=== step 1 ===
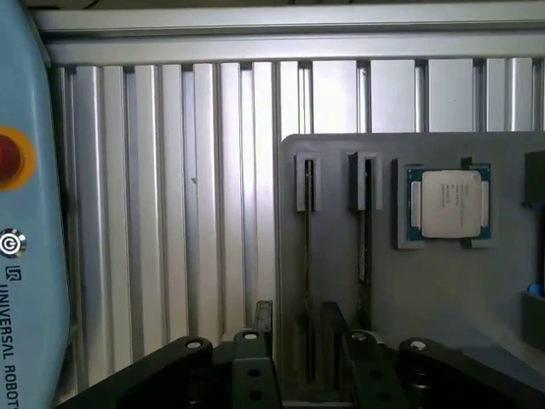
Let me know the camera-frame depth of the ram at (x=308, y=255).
221 mm
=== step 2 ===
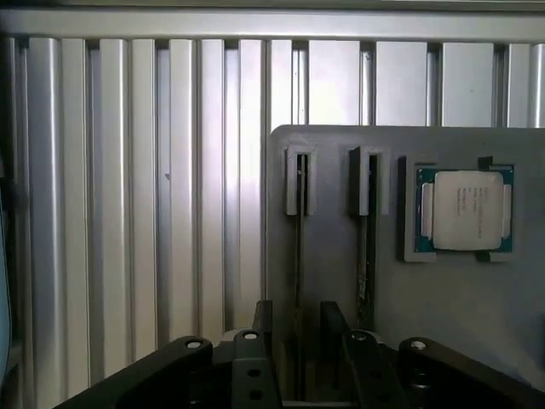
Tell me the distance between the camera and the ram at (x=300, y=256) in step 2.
188 mm
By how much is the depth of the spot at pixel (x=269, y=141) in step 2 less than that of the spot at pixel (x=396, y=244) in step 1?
29 mm
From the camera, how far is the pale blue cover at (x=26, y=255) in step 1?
195 mm
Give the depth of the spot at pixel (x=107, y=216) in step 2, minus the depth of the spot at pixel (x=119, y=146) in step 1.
-34 mm
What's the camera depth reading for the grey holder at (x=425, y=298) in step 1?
223 mm
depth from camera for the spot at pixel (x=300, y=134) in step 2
189 mm
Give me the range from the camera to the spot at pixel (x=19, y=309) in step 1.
197 mm
